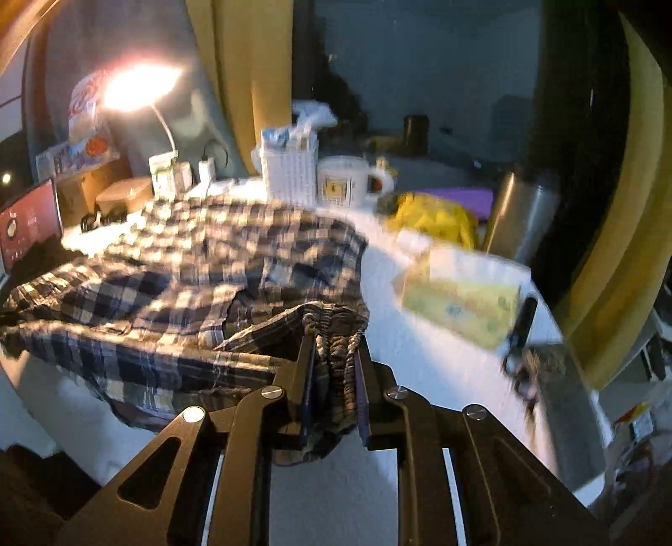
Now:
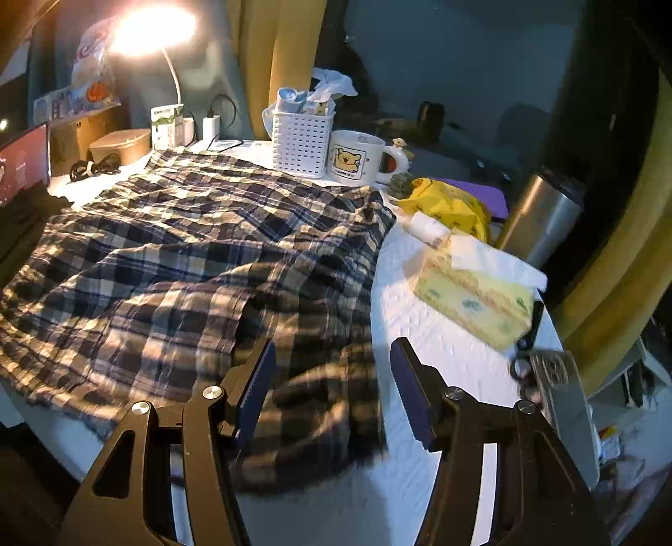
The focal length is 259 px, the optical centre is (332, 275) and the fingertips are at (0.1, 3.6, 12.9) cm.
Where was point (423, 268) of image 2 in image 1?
[406, 282]
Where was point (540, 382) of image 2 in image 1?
[534, 376]
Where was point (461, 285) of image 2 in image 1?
[442, 293]
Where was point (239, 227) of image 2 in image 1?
[232, 262]
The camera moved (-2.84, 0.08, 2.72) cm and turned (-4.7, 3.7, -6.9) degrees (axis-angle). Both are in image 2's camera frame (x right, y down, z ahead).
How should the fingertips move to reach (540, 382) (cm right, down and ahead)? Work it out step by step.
Same point in image 1: (534, 376)
Lens distortion: too large to triangulate
Depth ~ 16.7 cm
Right of the camera ~ 19.3 cm
Down from the camera ~ 9.9 cm
Offset = (right, down, depth) - fingertips = (19.3, 9.9, 16.7) - (0.1, 3.6, 12.9) = (19.2, 6.3, 3.8) cm
Between the fingers? no
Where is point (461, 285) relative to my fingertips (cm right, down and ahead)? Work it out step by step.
Same point in image 1: (442, 293)
Lens distortion: too large to triangulate
Depth ~ 21.3 cm
Right of the camera ~ 11.6 cm
Down from the camera ~ 0.9 cm
Offset = (right, down, depth) - fingertips = (11.6, 0.9, 21.3) - (0.1, 3.6, 12.9) = (11.5, -2.7, 8.4) cm
Between the fingers? no
